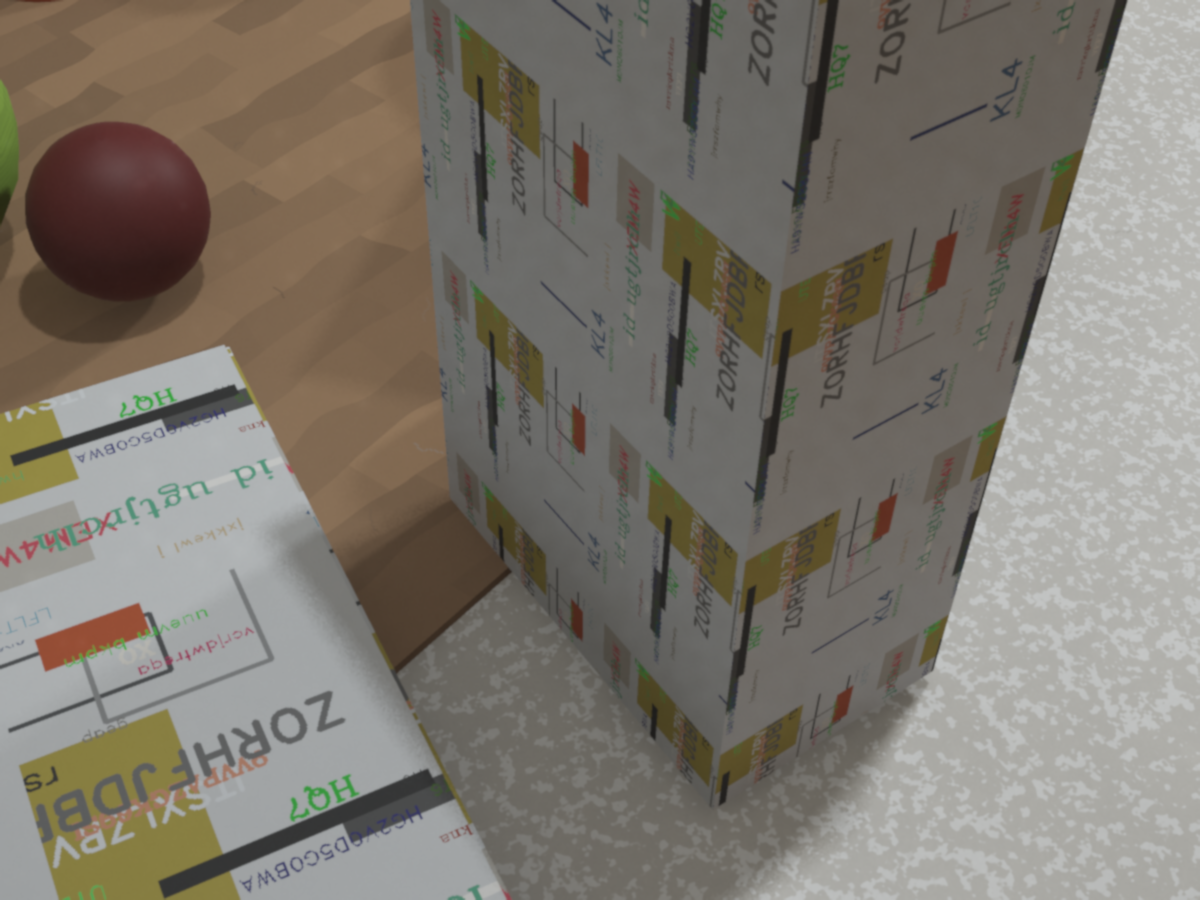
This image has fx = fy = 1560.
Operator: From the surface at (173, 783), how far is the surface at (199, 334), in inches? A rough figure will do. Write numbers in words.
Robot: Six inches
Operator: How much farther than the surface at (270, 565) is the surface at (1099, 109) from the camera, in inches? A rough figure will do. Write numbers in words.
Robot: Six inches
Operator: Depth of the ball at pixel (117, 211) from the viewer, in inches? A rough figure will do. Write numbers in words.
Robot: Fourteen inches
Operator: Which of the surface at (506, 64) and the surface at (199, 334) is at the front, depth-wise?
Robot: The surface at (506, 64)
Operator: Camera-to-surface at (176, 635) range, in inches? A rough figure will do. Write numbers in words.
Robot: Twelve inches
Operator: Please tell me the depth of the surface at (173, 783) as seen from the camera. In inches, please. A rough figure will do. Write numbers in words.
Robot: Eleven inches
Operator: At what distance from the camera does the surface at (726, 514) appear, in inches? A rough figure will do. Write numbers in words.
Robot: Ten inches
